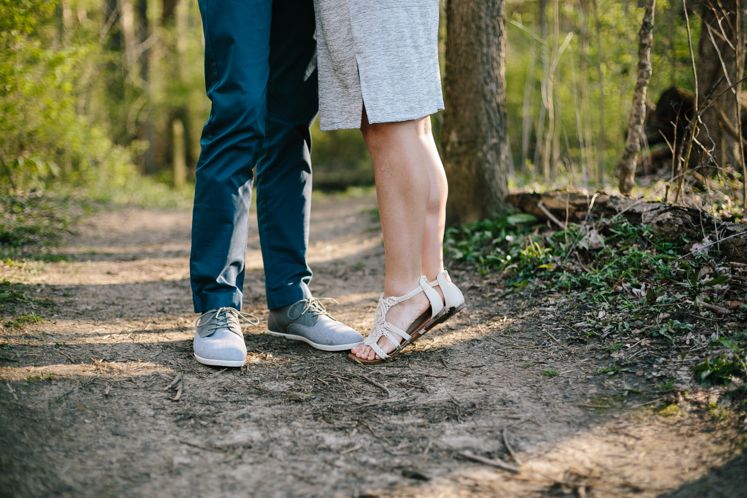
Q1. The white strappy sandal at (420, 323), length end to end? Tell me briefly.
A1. Looks like 236mm.

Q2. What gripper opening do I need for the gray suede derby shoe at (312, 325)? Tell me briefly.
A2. 94mm, roughly.

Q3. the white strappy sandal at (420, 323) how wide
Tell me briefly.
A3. Around 82mm, I'd say.

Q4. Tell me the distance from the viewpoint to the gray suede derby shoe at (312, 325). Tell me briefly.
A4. About 1167mm from the camera.

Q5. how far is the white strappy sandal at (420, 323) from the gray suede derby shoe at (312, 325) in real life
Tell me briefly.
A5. 220mm or so.

